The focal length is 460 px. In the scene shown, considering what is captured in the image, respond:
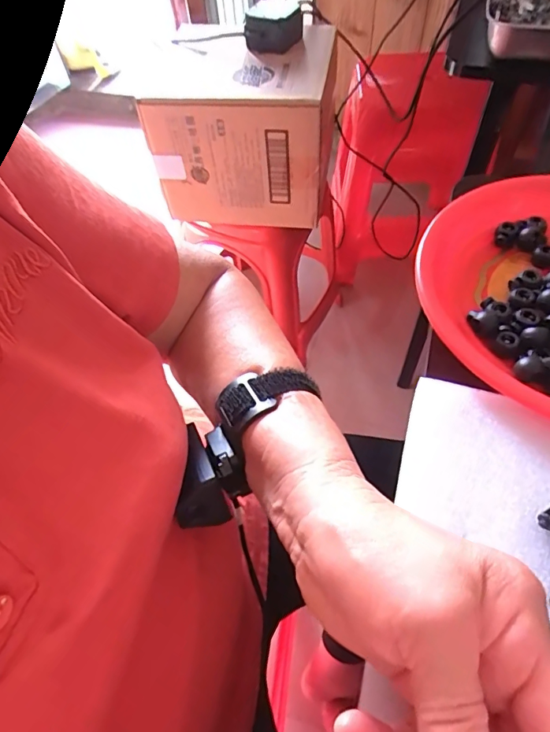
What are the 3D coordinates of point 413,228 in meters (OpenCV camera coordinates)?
(0.334, -0.332, 1.102)

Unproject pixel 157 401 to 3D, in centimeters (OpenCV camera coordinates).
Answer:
(-6.3, 1.9, 24.7)

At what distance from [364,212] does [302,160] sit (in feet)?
1.471

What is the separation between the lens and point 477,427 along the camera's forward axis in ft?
0.886

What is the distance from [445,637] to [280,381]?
0.150m

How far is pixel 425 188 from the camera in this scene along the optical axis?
1337mm

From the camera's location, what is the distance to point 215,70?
5.516ft

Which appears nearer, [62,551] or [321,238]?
[62,551]

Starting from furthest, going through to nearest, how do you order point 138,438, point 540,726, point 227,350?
point 227,350, point 138,438, point 540,726

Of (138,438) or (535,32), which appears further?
(535,32)

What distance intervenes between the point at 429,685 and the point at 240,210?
0.777 m

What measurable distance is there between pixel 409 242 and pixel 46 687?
112.6cm

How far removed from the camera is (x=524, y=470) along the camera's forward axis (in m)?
0.257

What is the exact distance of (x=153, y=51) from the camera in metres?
1.761

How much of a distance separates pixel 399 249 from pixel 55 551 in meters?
1.105

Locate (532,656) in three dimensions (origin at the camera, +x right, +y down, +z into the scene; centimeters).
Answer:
(8.8, 9.9, 15.5)

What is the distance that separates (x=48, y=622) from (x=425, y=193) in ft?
4.651

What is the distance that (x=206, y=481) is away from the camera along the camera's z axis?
25.2 centimetres

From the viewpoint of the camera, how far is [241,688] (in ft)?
1.114

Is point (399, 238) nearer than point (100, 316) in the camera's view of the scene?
No

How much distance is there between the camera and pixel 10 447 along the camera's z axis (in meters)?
0.181

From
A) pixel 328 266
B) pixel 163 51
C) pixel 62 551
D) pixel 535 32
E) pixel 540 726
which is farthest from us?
pixel 163 51

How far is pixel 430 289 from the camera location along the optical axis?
0.322m
